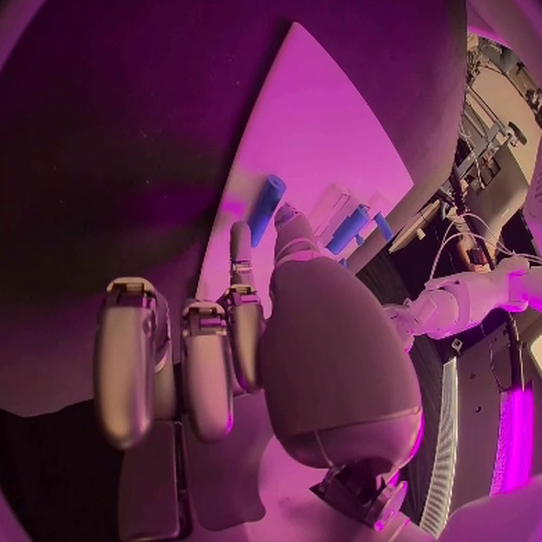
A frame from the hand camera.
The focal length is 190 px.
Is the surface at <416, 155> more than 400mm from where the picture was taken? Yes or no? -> no
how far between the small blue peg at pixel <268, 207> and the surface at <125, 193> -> 90mm
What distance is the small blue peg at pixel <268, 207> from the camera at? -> 126mm
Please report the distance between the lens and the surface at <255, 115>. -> 87mm
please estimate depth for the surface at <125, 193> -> 81mm
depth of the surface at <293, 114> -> 97mm
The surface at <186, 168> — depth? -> 94mm
